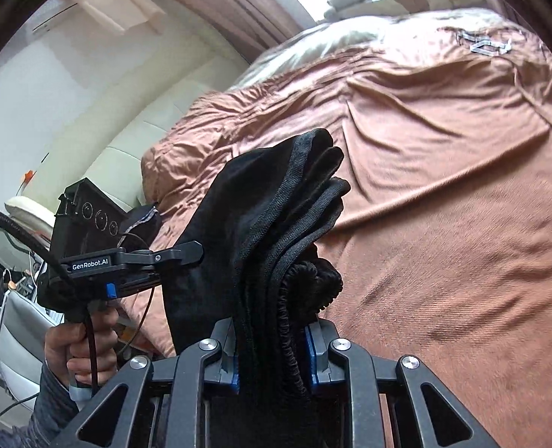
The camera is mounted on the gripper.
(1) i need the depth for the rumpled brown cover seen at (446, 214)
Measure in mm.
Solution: I'd say 165mm.
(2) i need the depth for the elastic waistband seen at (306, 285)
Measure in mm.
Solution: I'd say 87mm.
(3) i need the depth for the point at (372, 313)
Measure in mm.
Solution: I'd say 154mm.
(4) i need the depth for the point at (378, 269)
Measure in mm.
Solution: I'd say 174mm.
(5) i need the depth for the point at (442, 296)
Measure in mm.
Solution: I'd say 128mm.
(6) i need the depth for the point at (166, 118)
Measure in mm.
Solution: I'd say 1210mm.
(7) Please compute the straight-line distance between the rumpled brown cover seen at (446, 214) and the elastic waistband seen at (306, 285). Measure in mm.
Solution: roughly 161mm
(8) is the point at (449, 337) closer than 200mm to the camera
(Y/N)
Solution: Y.
